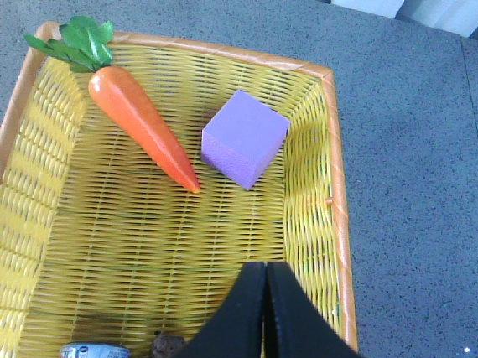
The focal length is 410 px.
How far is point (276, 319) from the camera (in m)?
0.083
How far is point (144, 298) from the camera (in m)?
0.357
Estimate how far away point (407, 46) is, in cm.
56.5
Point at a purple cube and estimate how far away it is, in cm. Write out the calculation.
Location: (243, 137)
Endpoints: (219, 171), (264, 104)
Span in pixels = sqrt((264 - 219)**2 + (171 - 104)**2) = 81 px
Actual span ~ 7.8 cm
Depth = focal length * actual span / span in pixels = 410 * 7.8 / 81 = 39.5 cm
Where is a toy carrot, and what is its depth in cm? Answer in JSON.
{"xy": [116, 91], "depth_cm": 36.5}
